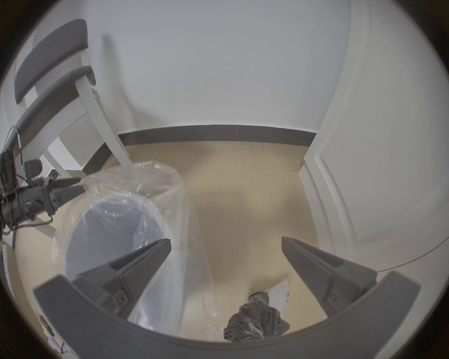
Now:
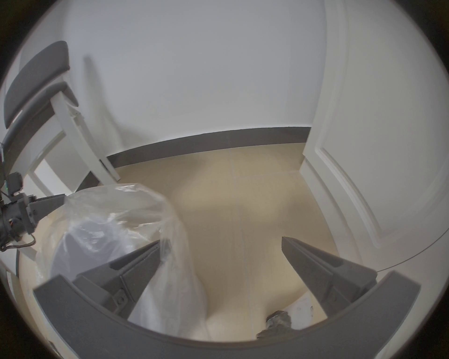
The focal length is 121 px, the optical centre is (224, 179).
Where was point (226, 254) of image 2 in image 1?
[223, 236]
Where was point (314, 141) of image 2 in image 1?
[315, 149]
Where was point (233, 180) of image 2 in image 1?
[236, 172]
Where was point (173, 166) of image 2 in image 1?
[182, 152]
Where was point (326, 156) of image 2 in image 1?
[323, 165]
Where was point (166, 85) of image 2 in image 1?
[185, 74]
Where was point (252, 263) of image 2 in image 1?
[244, 247]
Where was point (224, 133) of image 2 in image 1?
[234, 127]
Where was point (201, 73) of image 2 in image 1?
[220, 67]
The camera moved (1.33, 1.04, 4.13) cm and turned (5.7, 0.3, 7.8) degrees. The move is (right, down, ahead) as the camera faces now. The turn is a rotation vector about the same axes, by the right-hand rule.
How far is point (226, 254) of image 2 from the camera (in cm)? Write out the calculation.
In image 1: (223, 236)
Lens distortion: too large to triangulate
Estimated depth ≈ 27.6 cm
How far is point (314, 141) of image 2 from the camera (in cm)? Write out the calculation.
In image 1: (315, 149)
Lens distortion: too large to triangulate
Estimated depth ≈ 30.1 cm
